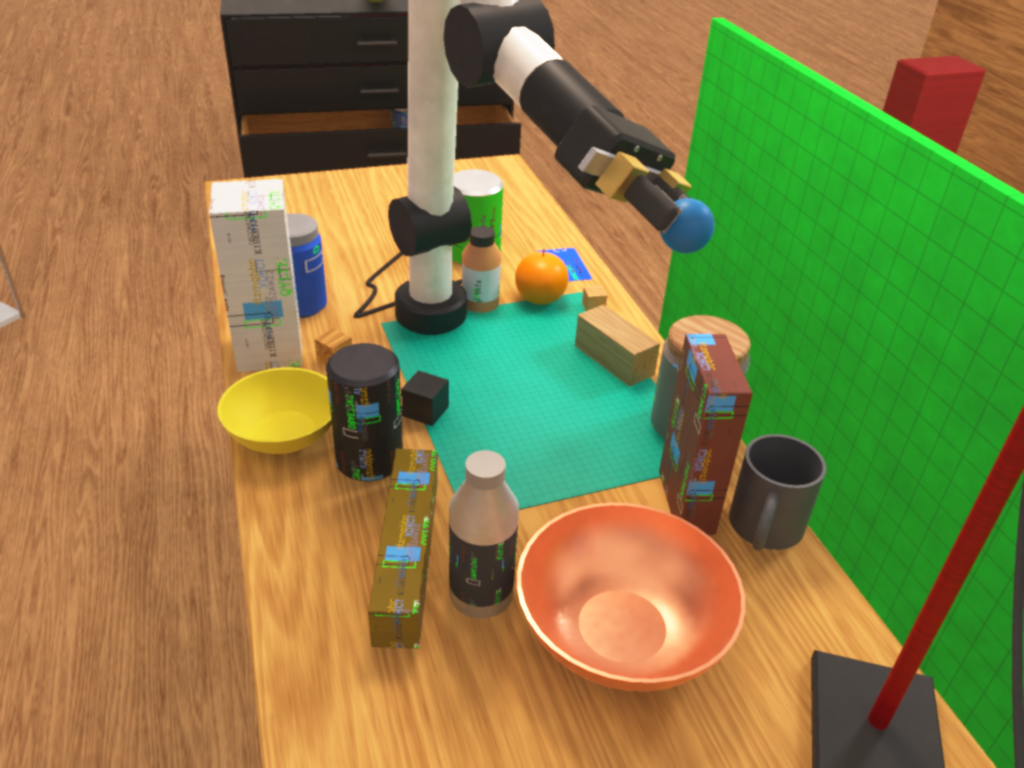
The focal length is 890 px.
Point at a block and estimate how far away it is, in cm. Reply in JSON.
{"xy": [617, 345], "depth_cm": 98.6}
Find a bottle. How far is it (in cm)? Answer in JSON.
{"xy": [483, 538], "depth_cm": 67.9}
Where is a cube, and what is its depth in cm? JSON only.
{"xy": [330, 344], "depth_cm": 98.8}
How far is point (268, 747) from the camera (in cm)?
63.9
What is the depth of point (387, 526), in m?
0.753
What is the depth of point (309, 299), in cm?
106.1
